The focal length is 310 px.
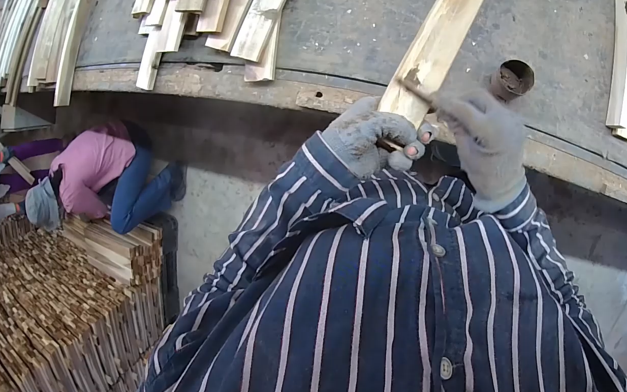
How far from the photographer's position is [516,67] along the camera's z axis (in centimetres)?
36.3

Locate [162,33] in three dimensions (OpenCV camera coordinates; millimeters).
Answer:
(-283, -290, 460)

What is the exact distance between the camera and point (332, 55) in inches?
17.80

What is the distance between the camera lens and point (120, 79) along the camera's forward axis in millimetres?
564

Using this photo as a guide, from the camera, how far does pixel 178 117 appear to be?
4.760ft

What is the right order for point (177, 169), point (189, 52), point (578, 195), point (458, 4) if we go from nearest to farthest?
point (458, 4) < point (189, 52) < point (578, 195) < point (177, 169)

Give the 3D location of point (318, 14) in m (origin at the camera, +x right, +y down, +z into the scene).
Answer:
(-0.004, -0.292, 0.444)

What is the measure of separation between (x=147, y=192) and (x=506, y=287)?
1.429m

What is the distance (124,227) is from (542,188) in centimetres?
185.7

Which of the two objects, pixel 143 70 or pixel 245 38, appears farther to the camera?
pixel 143 70

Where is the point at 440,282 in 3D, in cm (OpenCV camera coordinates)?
(7.6, 5.2, 17.2)

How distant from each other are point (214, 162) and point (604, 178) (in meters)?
1.475

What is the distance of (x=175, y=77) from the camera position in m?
0.526

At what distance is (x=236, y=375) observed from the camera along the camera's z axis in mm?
157

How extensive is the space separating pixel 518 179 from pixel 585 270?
1419mm

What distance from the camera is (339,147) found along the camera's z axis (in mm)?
287

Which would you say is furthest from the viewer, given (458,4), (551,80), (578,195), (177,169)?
(177,169)

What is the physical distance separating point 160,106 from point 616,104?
1.742 m

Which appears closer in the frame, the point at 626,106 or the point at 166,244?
the point at 626,106

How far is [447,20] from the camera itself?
0.943ft

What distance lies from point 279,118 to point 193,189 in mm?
573

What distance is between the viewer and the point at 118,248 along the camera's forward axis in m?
1.245

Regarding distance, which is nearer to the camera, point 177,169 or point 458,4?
point 458,4
